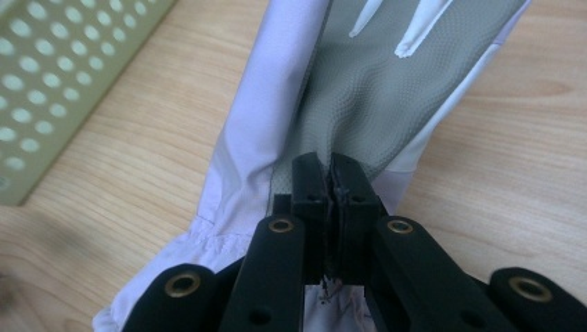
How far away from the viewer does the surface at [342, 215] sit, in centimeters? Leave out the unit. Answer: 8.1
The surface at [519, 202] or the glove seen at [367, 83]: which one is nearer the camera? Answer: glove seen at [367, 83]
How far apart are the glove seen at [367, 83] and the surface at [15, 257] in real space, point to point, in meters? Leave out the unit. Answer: 0.245
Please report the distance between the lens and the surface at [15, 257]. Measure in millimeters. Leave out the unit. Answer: 197
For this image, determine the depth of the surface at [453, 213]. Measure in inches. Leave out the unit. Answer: 5.8
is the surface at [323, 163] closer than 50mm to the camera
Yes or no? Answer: No
